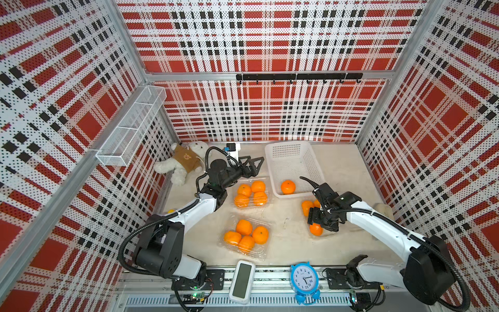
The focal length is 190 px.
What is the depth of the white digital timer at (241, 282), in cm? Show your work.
Edge pixels: (231, 280), (251, 283)
True size ≈ 7.6 cm
Size in the image = √((251 - 231)² + (283 - 280)²) = 20 px
Depth = focal length × true size / size in the image = 190 × 7.6 / 20 = 72.2 cm
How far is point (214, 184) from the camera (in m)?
0.672
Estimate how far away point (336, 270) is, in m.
0.765
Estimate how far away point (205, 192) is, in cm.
64.4
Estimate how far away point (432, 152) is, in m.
0.740
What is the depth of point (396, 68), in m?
0.879
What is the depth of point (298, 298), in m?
0.703
